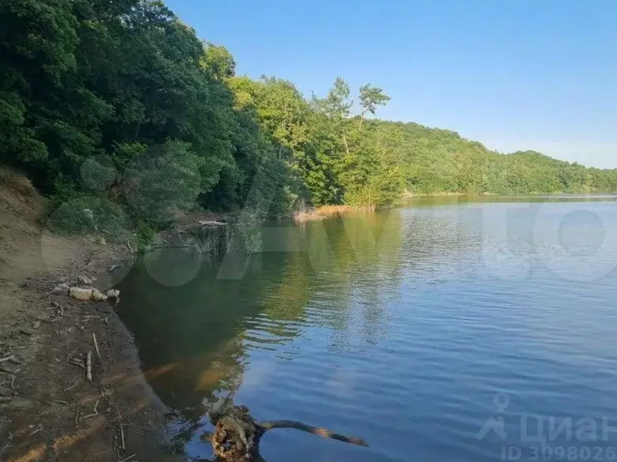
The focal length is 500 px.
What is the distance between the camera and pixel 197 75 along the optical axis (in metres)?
30.7

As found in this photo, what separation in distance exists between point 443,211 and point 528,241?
1295 inches

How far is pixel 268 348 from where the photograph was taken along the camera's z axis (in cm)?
1157

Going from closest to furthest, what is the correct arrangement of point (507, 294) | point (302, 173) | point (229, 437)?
point (229, 437), point (507, 294), point (302, 173)

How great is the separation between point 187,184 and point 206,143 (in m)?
9.15

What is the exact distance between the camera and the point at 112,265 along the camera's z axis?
1871 cm

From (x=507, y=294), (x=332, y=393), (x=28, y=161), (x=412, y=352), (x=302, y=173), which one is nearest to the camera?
(x=332, y=393)

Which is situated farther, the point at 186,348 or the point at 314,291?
the point at 314,291

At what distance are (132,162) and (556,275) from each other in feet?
65.8

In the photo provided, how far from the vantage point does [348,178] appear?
66744 millimetres

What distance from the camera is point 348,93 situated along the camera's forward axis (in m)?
76.9

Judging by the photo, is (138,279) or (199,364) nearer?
(199,364)

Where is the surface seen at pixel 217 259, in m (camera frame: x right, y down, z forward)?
(-4.56, 1.44, 25.52)

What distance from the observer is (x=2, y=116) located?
17691mm

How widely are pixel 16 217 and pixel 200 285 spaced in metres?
6.84

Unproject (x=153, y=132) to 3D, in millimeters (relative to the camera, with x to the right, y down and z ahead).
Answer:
(-9154, -5851, 30199)

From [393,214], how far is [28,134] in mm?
45306

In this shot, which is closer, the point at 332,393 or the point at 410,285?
the point at 332,393

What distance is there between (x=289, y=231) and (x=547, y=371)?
3122 centimetres

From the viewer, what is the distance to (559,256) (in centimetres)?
2450

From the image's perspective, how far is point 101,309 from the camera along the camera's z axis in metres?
12.9

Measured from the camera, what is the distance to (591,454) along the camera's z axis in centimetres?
685

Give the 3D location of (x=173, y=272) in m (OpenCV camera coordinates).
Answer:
(-5.48, 1.69, 20.88)
